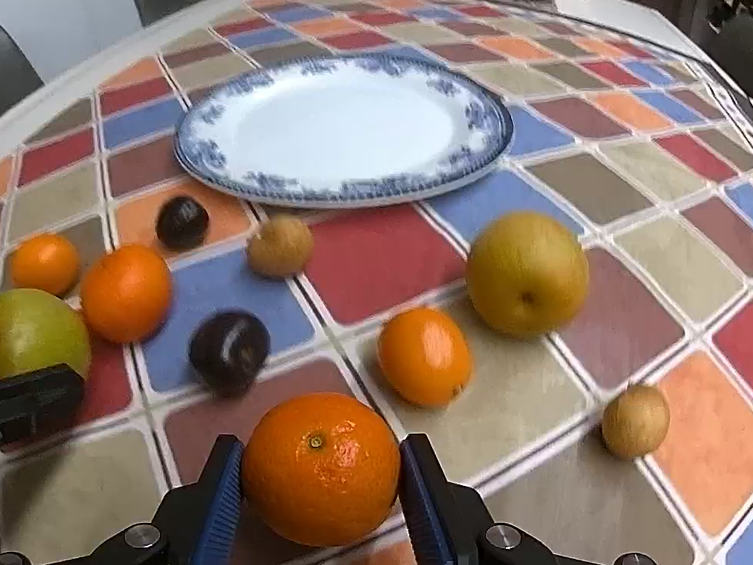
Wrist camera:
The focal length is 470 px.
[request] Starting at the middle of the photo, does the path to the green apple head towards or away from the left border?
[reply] towards
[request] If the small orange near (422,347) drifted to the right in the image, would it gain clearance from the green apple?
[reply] yes
